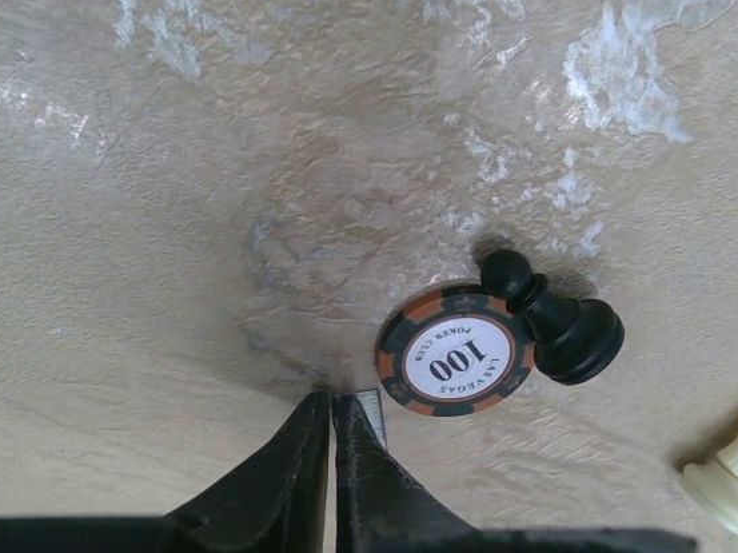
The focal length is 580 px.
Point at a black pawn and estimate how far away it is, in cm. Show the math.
Pixel: (577, 330)
Endpoints: (483, 286), (611, 359)
Size in pixels = √((611 − 483)² + (359 − 286)²) = 147 px
Physical size ≈ 3.1 cm
Depth = focal length × physical size ÷ size in pixels = 580 × 3.1 ÷ 147 = 12.2 cm
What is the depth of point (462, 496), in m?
0.178
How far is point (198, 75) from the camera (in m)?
0.100
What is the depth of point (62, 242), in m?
0.116
